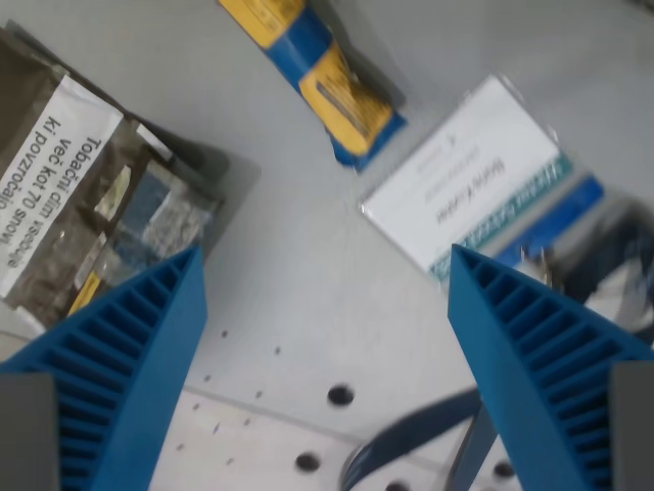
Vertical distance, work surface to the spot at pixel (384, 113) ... 2.2 cm
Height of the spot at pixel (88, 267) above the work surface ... 2.0 cm
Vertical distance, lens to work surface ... 34.4 cm
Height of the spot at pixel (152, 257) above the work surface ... 3.3 cm
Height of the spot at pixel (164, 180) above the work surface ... 2.2 cm
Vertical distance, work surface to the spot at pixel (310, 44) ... 3.1 cm
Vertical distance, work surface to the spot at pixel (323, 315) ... 0.0 cm
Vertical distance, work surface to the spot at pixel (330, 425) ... 0.0 cm
